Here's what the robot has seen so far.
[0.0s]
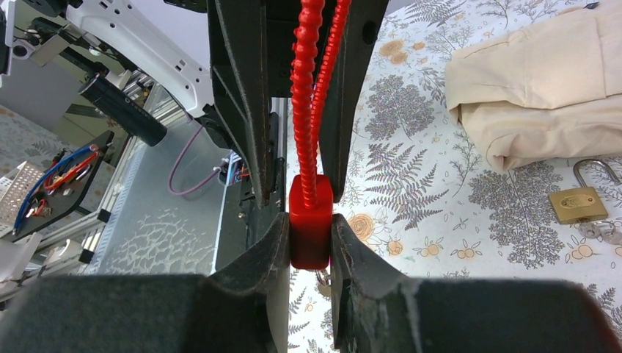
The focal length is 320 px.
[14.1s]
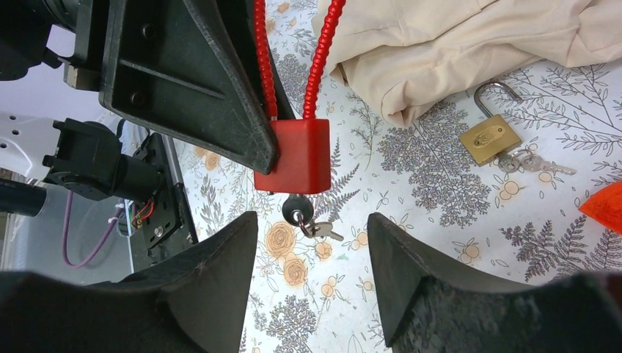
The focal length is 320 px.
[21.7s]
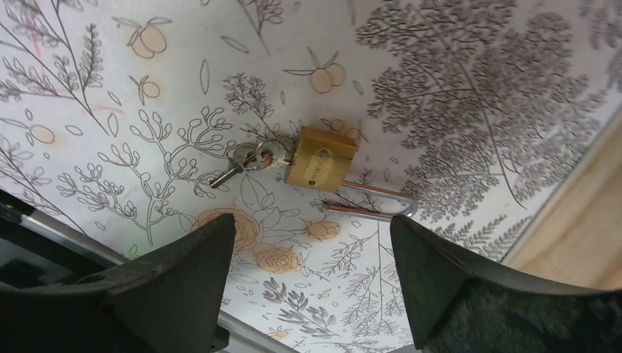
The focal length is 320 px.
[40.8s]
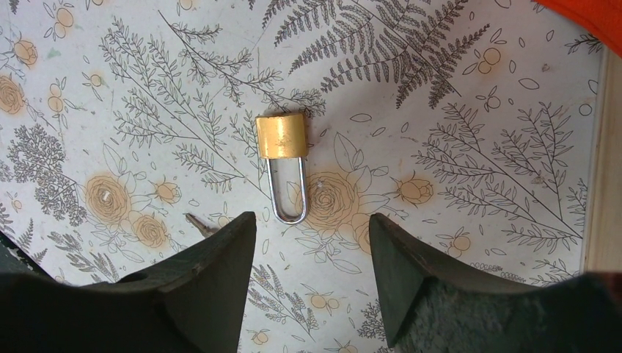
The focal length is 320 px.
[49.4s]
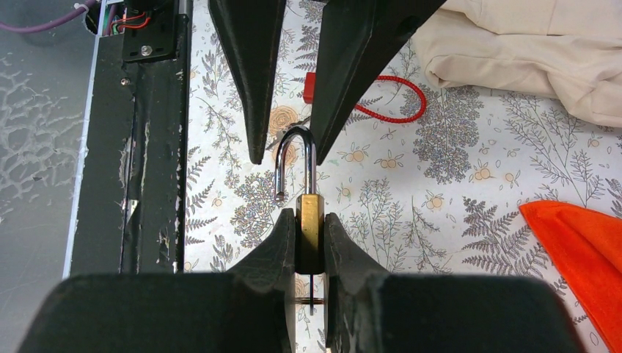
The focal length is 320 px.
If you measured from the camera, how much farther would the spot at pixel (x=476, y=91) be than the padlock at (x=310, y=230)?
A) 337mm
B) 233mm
B) 233mm
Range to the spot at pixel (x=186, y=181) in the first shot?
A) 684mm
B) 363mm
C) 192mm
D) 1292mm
A) 684mm
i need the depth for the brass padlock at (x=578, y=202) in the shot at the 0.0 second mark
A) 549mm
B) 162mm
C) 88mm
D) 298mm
D) 298mm
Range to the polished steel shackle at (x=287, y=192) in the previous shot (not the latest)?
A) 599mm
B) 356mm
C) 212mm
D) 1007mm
C) 212mm
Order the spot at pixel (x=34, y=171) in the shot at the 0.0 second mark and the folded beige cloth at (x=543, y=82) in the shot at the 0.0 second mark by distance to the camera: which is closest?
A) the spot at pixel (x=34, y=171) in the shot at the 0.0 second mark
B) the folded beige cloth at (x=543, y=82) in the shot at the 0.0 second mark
B) the folded beige cloth at (x=543, y=82) in the shot at the 0.0 second mark
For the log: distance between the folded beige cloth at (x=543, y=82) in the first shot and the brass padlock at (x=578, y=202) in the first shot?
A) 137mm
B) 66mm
A) 137mm
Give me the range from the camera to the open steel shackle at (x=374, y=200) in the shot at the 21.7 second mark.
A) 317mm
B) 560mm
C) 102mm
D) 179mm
D) 179mm
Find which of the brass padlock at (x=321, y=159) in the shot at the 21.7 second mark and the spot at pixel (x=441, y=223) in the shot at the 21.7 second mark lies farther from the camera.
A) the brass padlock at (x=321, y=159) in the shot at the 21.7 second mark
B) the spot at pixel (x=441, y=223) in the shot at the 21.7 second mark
B) the spot at pixel (x=441, y=223) in the shot at the 21.7 second mark
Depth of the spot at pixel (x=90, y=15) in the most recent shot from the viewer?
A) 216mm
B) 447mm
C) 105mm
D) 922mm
B) 447mm
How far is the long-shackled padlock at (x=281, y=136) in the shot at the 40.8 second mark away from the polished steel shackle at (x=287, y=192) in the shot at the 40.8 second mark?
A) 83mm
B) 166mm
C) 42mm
C) 42mm
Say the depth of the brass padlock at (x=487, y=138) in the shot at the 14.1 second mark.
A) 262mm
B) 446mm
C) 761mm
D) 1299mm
A) 262mm
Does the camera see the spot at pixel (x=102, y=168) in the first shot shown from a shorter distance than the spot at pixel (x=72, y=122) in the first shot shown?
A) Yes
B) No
A) Yes
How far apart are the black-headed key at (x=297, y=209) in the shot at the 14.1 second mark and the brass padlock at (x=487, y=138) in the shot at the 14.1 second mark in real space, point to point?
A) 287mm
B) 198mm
B) 198mm
